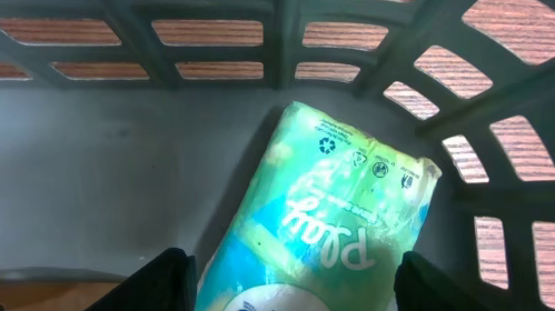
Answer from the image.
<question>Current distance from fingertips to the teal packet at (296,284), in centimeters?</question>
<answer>0.9</answer>
